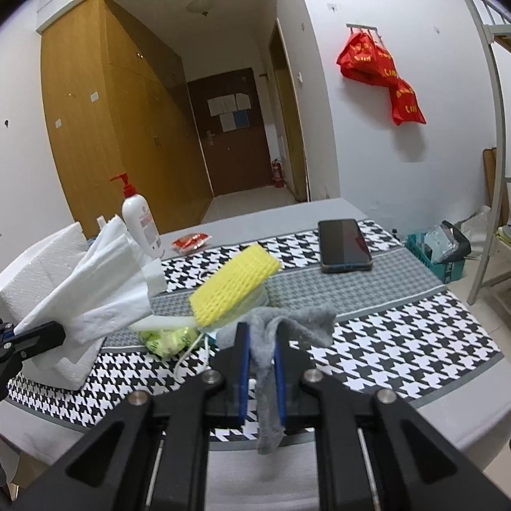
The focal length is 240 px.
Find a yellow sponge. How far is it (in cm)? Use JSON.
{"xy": [254, 265], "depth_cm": 27.5}
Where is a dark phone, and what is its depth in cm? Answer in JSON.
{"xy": [344, 250], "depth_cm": 35.2}
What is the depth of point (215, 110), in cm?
312.6
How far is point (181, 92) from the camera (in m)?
2.538
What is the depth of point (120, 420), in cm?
5.3
